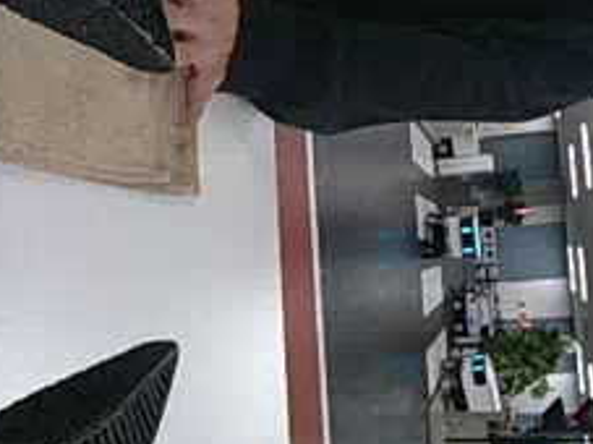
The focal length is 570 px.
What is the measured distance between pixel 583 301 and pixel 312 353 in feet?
21.74

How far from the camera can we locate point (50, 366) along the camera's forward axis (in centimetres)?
33.4

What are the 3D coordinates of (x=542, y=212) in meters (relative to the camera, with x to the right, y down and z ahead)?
(3.700, -0.131, 8.094)

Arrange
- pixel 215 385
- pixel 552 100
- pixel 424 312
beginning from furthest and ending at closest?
pixel 424 312 > pixel 552 100 > pixel 215 385

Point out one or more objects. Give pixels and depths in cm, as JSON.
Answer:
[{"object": "towel", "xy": [45, 90], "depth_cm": 33.8}]

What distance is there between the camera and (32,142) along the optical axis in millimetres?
327

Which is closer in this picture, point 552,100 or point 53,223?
point 53,223

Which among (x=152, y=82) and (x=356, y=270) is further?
(x=356, y=270)

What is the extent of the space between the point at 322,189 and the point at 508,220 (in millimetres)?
5743

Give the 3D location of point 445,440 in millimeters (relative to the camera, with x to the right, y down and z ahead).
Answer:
(1747, 2566, 6522)

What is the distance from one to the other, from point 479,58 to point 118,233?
0.40 m

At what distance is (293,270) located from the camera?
2.88m

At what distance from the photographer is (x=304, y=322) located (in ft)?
9.67

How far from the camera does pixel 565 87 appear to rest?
1.963ft

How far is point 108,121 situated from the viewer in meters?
0.38

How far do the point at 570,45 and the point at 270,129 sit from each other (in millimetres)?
345

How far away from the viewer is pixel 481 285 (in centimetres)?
853.6

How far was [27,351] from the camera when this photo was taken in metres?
0.32
